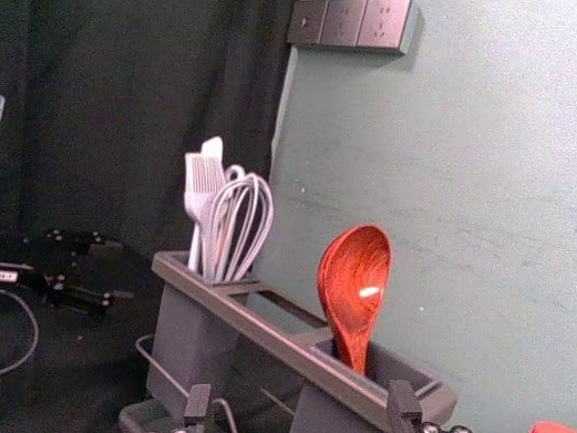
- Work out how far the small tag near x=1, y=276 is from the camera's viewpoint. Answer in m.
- 0.359 m.
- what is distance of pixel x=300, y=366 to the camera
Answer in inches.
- 9.6 in.
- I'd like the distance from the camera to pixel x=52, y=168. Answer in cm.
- 78.0 cm.
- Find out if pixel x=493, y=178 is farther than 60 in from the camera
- No.
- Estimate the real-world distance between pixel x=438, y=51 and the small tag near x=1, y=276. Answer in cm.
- 74.8 cm.
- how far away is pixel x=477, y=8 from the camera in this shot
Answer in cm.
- 74.8 cm.
